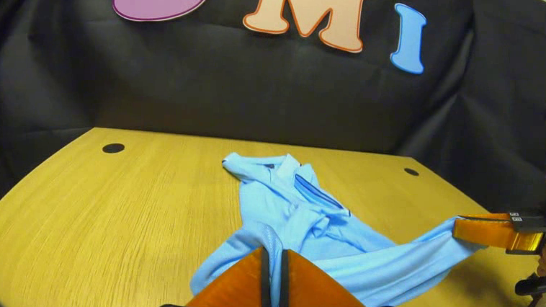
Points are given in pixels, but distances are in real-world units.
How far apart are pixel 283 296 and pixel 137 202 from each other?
0.284 metres

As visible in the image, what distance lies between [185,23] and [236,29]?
4.97 inches

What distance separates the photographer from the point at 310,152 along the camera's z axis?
0.606 metres

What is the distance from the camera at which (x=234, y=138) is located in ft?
1.981

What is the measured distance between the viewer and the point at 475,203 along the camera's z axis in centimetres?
42.7

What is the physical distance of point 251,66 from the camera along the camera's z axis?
519 mm

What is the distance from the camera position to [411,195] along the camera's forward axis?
44.1cm

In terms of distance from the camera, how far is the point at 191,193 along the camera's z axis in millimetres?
339

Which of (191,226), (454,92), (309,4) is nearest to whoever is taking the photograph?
(191,226)

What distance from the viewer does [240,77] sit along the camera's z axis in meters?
0.528

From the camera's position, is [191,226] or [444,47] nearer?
[191,226]

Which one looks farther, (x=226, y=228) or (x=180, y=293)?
(x=226, y=228)

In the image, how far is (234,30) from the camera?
47.0cm

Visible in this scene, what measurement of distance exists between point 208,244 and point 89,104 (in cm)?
55.2

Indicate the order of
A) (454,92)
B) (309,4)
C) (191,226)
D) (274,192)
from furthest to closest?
1. (454,92)
2. (309,4)
3. (274,192)
4. (191,226)

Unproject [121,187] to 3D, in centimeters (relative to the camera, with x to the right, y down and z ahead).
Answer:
(-24.2, 6.0, 30.7)

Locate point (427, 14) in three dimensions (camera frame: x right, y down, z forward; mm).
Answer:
(505, -533, 495)

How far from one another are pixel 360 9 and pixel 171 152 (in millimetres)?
640

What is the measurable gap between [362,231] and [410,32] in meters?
0.673

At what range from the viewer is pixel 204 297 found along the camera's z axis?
82mm

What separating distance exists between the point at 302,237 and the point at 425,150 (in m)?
0.709

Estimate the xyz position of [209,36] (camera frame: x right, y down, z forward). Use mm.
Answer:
(-152, -314, 466)

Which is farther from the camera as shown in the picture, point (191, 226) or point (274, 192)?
point (274, 192)
